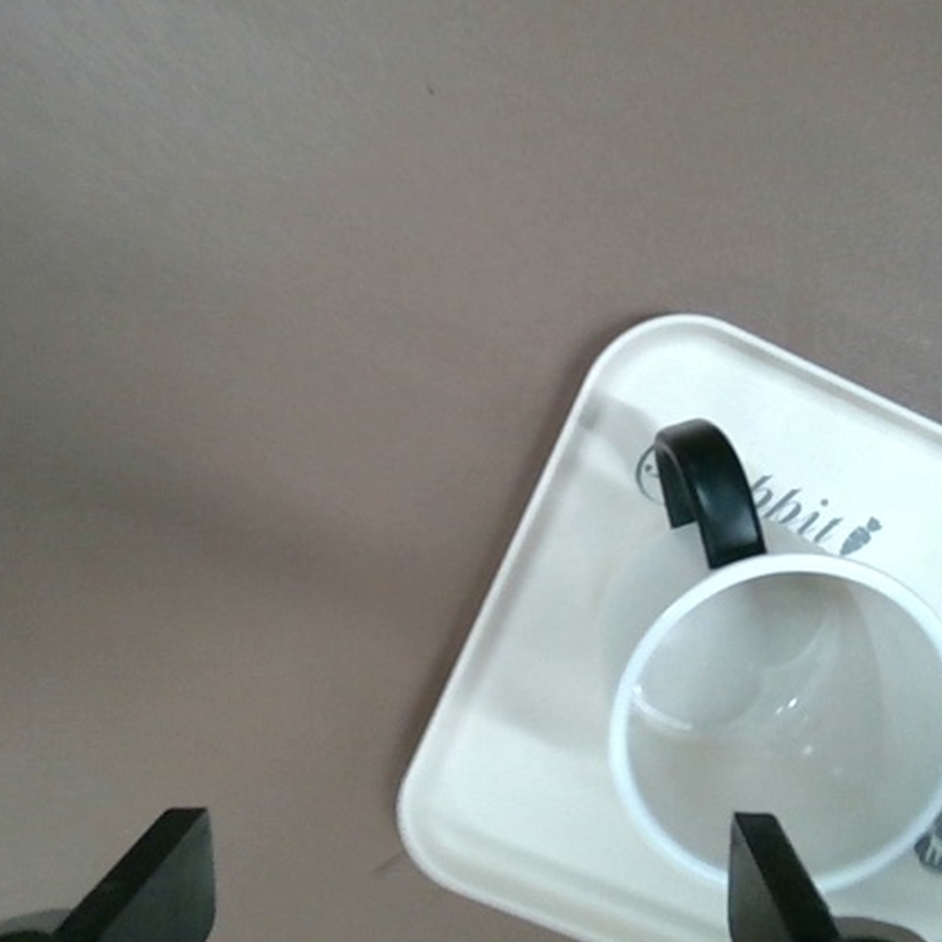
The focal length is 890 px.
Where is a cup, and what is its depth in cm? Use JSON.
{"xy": [795, 688], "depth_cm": 31.4}
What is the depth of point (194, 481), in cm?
30.1
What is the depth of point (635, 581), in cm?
29.0
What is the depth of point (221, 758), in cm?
32.0
